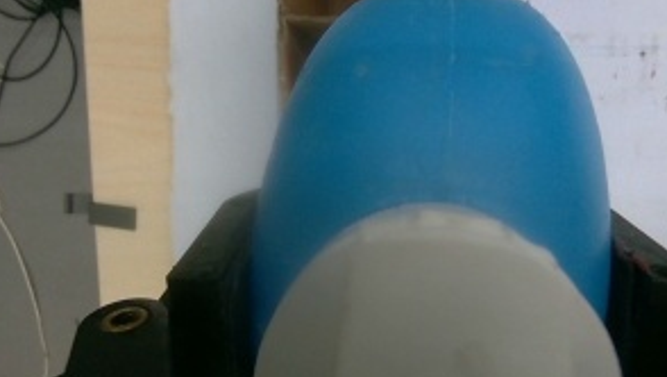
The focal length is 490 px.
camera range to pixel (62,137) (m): 1.20
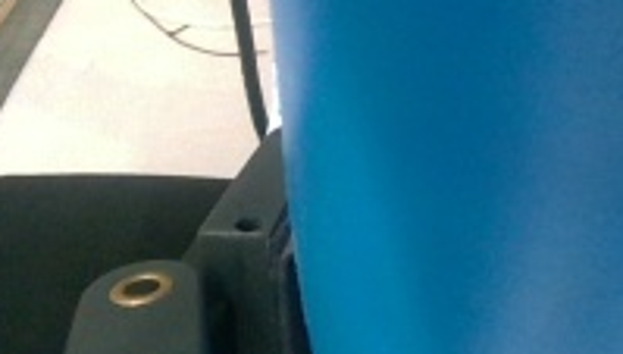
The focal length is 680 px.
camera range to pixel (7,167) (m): 1.37
